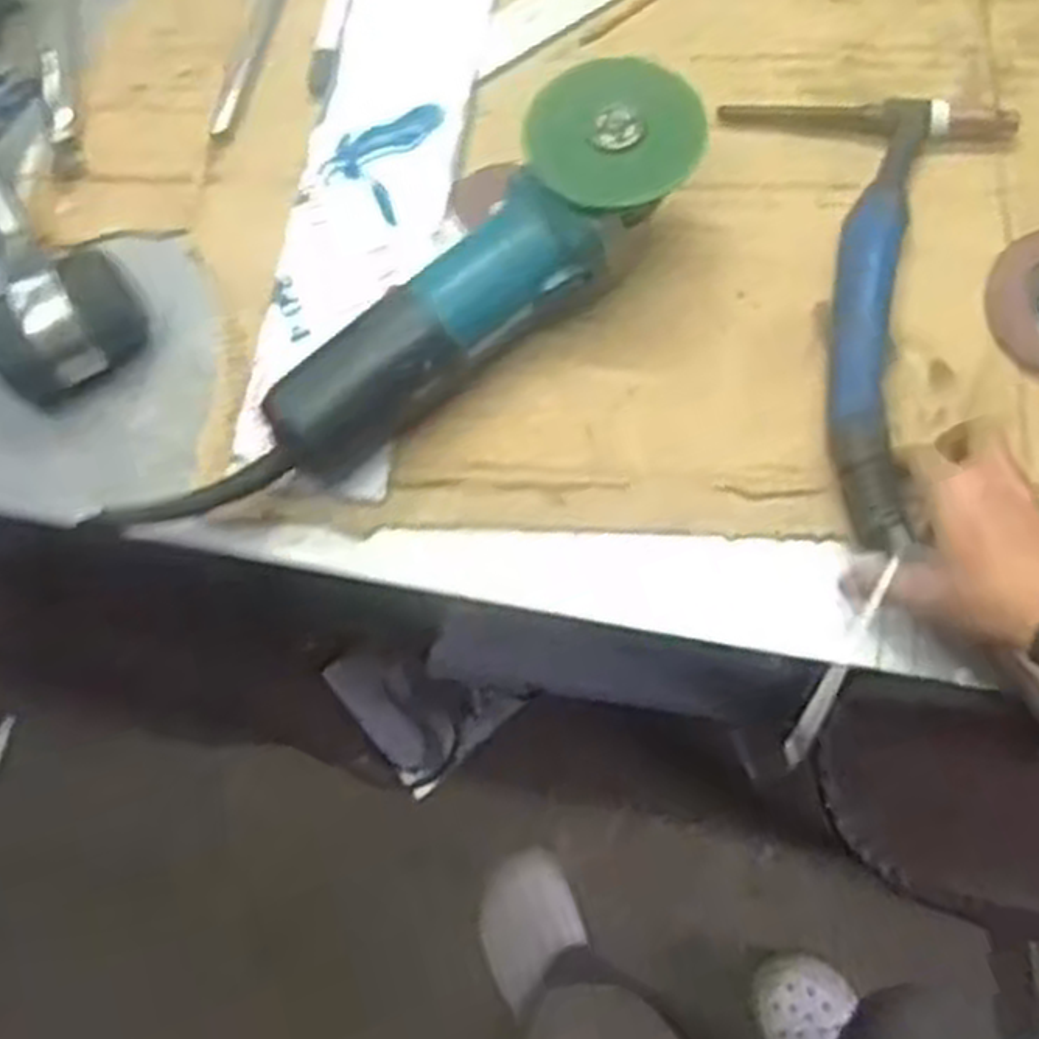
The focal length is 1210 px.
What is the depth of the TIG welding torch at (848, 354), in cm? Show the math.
Edge pixels: (979, 108), (867, 550)
Physical size ≈ 26.1 cm
Size in pixels = √((979 - 867)² + (550 - 108)²) = 456 px
Depth = focal length · physical size / size in pixels = 1210 · 26.1 / 456 = 69.3 cm
